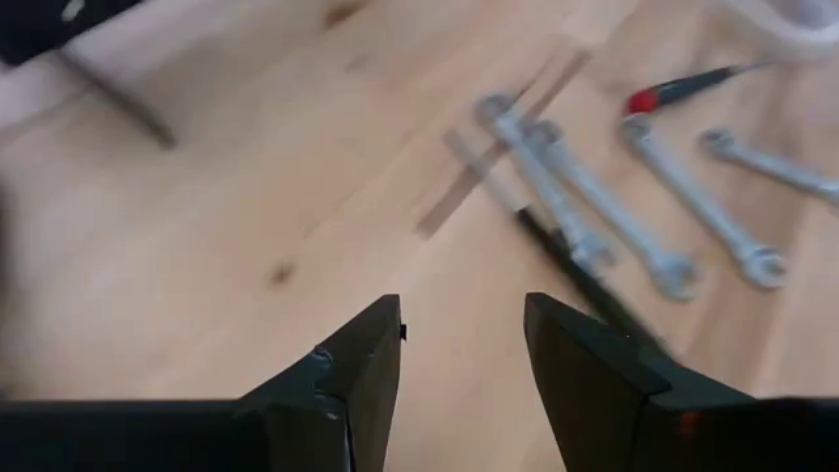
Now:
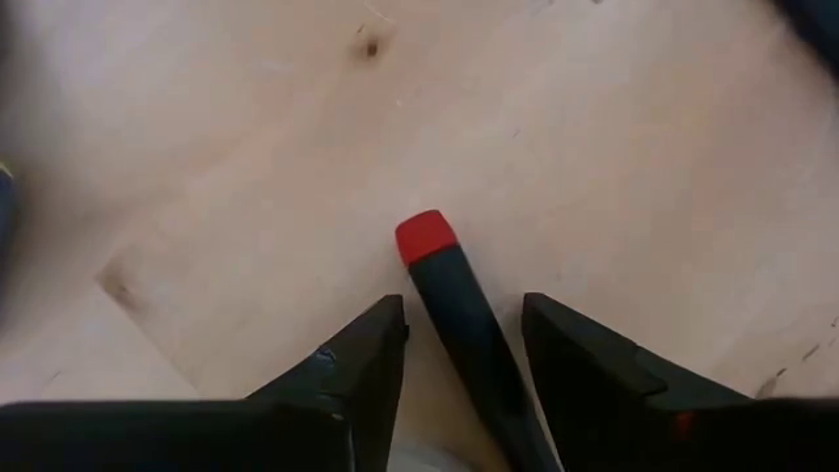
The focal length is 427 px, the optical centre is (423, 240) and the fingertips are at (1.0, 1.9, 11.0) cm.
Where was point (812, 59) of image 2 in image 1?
[550, 270]
